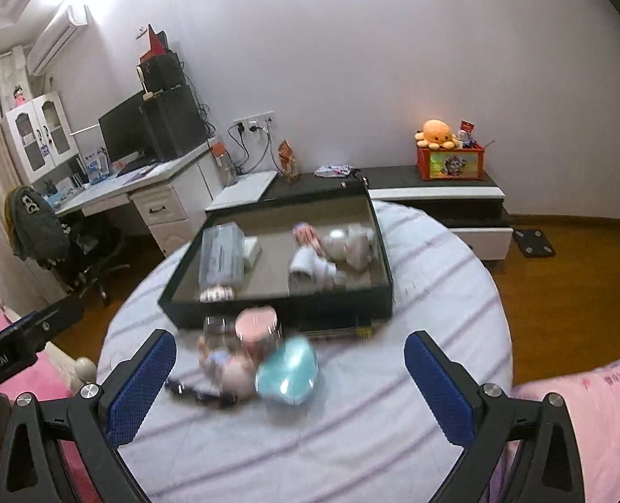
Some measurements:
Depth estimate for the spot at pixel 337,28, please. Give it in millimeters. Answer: 994 mm.
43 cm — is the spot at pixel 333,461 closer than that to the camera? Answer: Yes.
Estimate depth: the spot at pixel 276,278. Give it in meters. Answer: 0.377 m.
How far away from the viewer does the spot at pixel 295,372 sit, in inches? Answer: 9.0 in.
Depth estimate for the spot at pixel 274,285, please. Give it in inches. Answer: 14.5 in.
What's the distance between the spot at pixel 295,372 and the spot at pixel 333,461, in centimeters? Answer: 8.9 cm.
